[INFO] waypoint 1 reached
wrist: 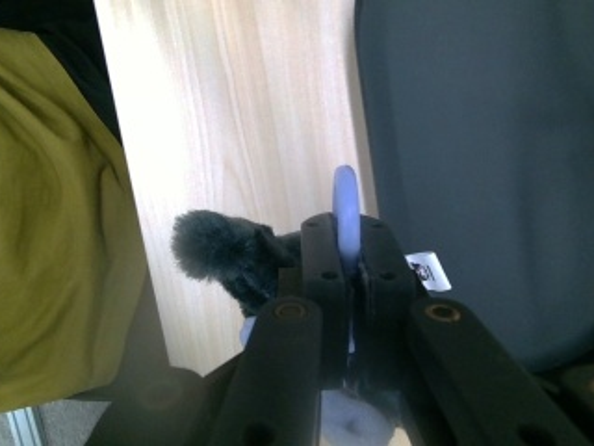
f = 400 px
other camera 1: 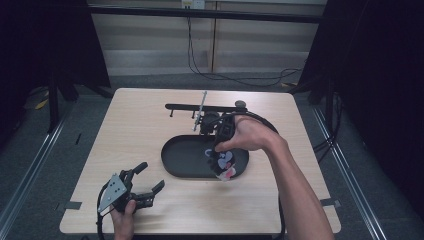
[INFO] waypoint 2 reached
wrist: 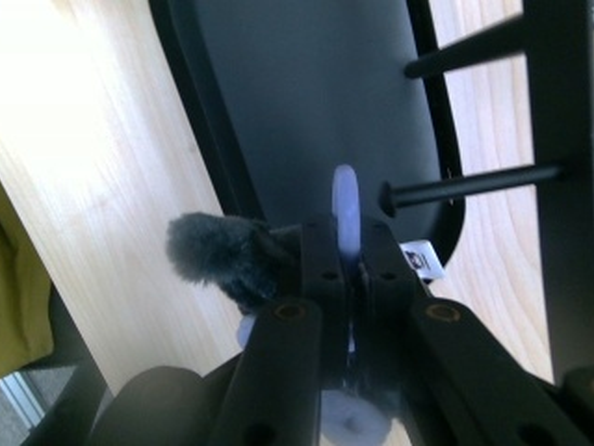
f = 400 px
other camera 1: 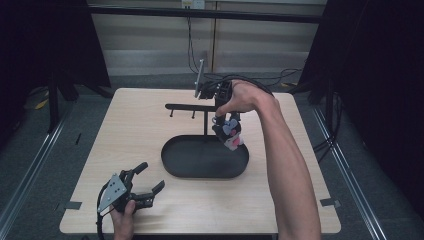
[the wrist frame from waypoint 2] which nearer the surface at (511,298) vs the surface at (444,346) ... surface at (444,346)
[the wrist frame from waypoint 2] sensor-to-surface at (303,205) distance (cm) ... 29.1
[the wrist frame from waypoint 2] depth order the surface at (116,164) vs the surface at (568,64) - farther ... surface at (116,164)
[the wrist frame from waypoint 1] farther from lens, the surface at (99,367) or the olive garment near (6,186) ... surface at (99,367)
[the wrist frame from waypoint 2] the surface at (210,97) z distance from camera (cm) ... 27.2
